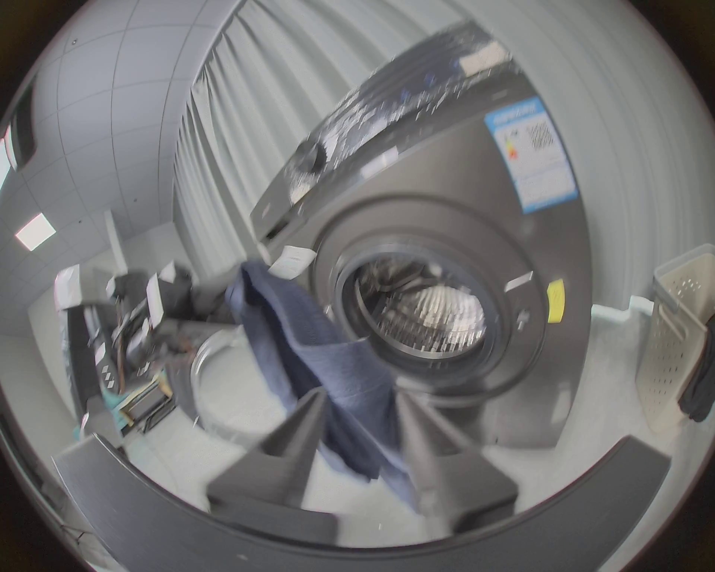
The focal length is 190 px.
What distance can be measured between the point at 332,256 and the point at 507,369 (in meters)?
0.375

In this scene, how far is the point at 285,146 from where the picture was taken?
2.739 ft

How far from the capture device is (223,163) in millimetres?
1067

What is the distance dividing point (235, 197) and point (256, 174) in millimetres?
255

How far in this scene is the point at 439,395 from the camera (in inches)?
15.12

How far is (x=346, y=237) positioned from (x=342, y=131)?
0.545ft

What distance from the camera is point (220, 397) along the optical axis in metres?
0.357

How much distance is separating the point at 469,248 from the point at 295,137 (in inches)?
38.99

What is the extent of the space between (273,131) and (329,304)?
40.75 inches

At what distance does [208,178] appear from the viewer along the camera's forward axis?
1150 millimetres

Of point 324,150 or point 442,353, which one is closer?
point 324,150

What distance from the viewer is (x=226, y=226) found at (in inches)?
48.51

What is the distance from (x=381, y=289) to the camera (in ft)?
2.356

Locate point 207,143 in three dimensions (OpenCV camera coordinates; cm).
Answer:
(-120.7, -112.8, 106.6)

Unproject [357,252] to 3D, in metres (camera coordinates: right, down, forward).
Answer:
(-0.002, -0.055, 0.324)

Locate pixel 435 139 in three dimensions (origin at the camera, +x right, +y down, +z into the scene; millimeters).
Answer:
(85, -162, 173)

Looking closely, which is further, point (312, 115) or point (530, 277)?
point (312, 115)

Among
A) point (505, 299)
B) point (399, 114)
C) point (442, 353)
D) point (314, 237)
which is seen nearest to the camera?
point (399, 114)

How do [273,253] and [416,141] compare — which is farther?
[273,253]

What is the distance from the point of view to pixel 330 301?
442 millimetres

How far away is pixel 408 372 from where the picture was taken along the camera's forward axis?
1.350 feet

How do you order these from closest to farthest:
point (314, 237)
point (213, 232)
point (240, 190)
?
point (314, 237) < point (240, 190) < point (213, 232)

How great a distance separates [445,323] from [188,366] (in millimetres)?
717
